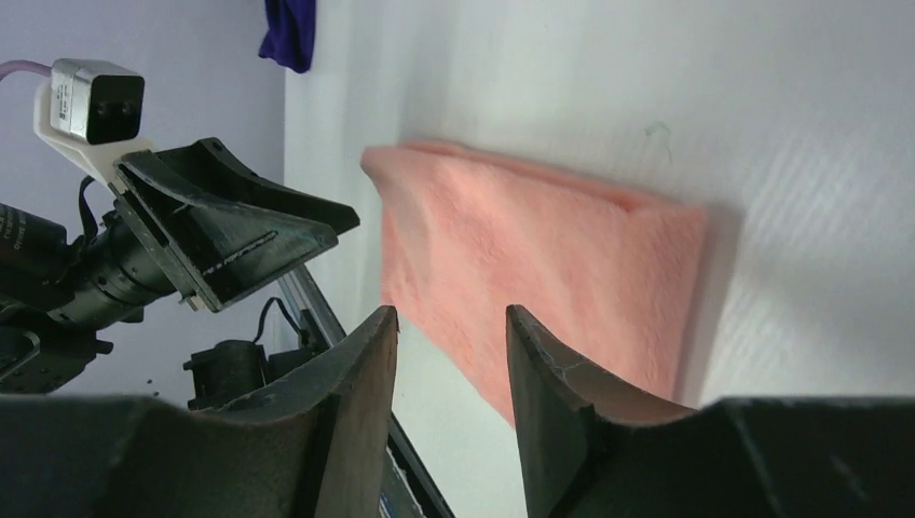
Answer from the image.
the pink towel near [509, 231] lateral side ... right
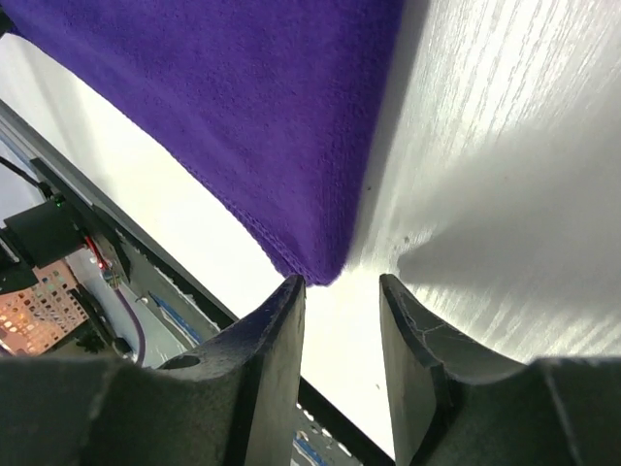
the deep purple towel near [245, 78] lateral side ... left
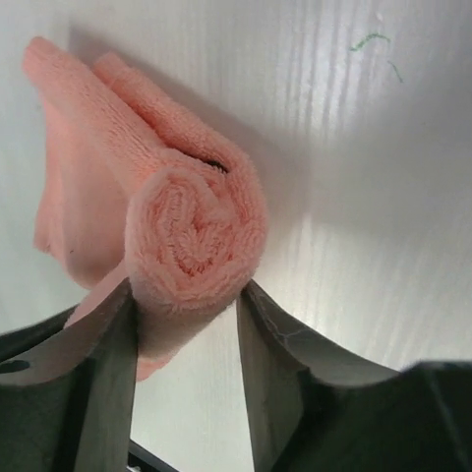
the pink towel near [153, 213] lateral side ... left
